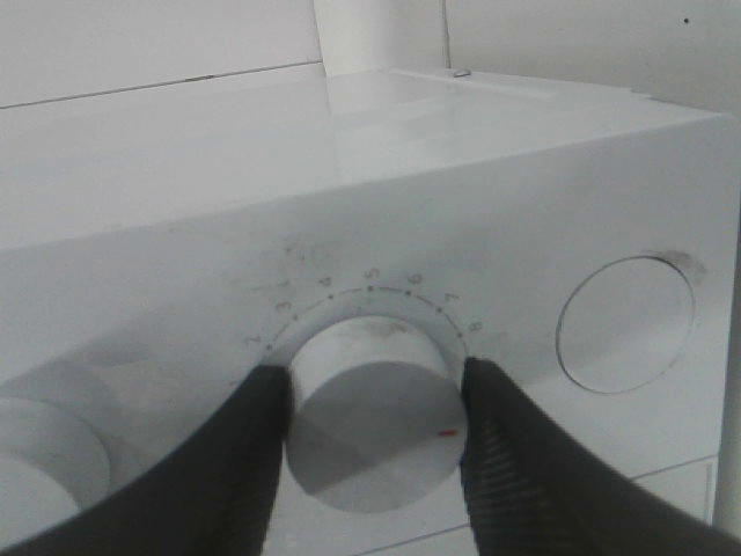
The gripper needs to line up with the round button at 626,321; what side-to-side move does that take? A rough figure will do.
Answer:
Right 2 inches.
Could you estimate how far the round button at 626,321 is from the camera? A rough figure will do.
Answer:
Around 5 inches.
